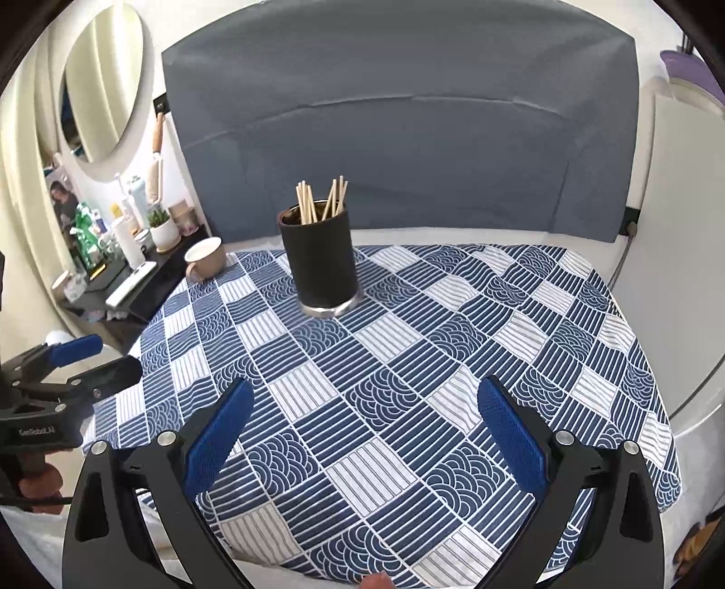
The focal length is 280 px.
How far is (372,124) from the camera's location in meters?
0.485

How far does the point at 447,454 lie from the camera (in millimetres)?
266

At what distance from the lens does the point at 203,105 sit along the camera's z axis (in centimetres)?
46.5

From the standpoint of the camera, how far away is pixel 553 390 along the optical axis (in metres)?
0.299

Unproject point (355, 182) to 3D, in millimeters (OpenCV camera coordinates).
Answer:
(-14, -263, 581)

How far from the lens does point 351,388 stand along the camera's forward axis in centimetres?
35.1

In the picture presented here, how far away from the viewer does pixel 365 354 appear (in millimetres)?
391

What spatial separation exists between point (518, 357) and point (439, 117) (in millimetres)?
464

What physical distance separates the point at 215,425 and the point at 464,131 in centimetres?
60.6

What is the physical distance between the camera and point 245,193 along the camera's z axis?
62.4 cm

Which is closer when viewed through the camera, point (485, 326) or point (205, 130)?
point (485, 326)

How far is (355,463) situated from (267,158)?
0.621 metres

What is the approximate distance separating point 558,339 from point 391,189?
17.77 inches

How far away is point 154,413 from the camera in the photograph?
32.8 cm

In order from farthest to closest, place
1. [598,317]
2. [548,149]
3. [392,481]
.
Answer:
[548,149] → [598,317] → [392,481]

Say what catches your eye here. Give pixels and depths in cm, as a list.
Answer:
- beige mug (206, 259): 55.2 cm
- black cylindrical holder (320, 261): 39.7 cm
- blue-and-white patterned cloth (408, 363): 37.2 cm

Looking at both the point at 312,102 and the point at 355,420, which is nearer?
the point at 355,420

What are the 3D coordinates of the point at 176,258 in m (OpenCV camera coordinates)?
(-0.478, -0.112, 0.602)
